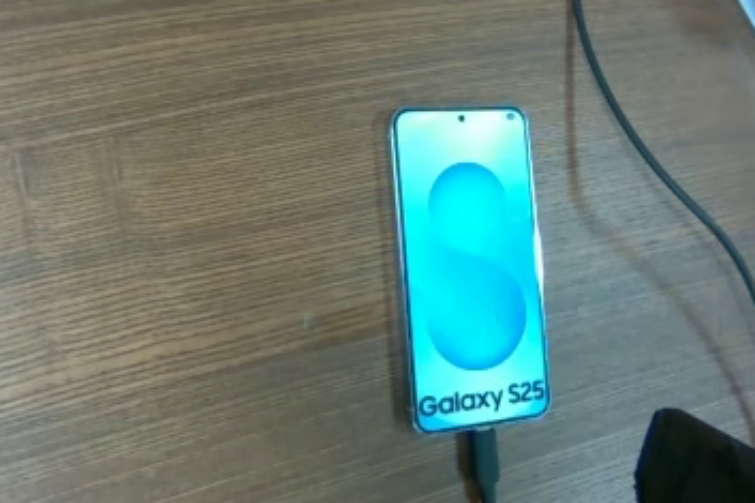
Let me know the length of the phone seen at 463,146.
Approximately 144 mm.

